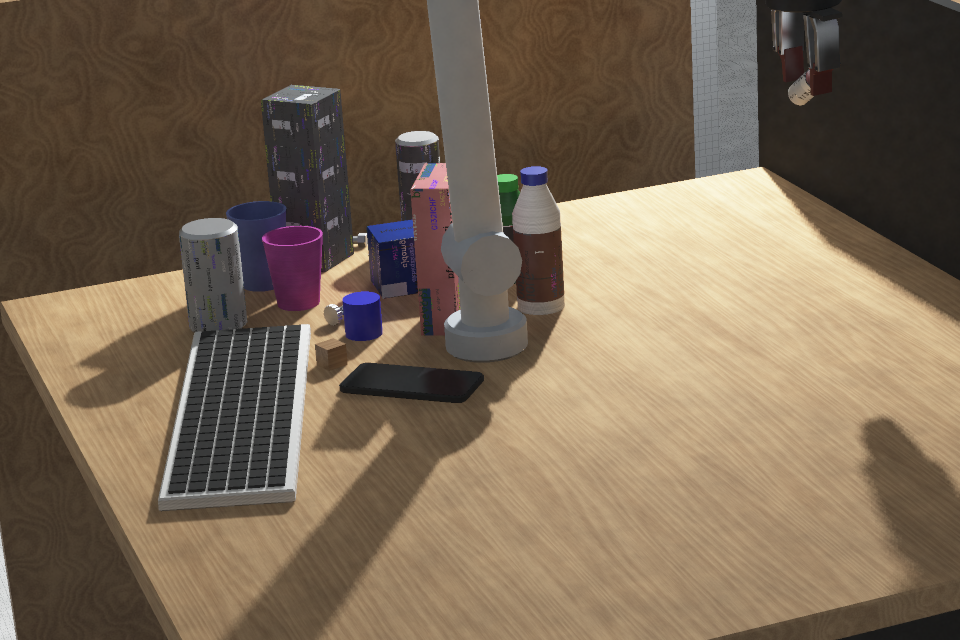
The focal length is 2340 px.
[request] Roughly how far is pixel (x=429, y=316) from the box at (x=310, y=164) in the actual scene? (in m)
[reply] about 0.29 m
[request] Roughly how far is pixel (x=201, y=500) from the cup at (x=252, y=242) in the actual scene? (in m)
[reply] about 0.58 m
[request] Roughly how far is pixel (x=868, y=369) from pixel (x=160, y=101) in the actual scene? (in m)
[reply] about 1.07 m
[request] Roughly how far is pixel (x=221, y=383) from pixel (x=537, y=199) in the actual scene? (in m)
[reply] about 0.41 m
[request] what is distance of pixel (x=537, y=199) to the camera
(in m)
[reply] about 2.60 m
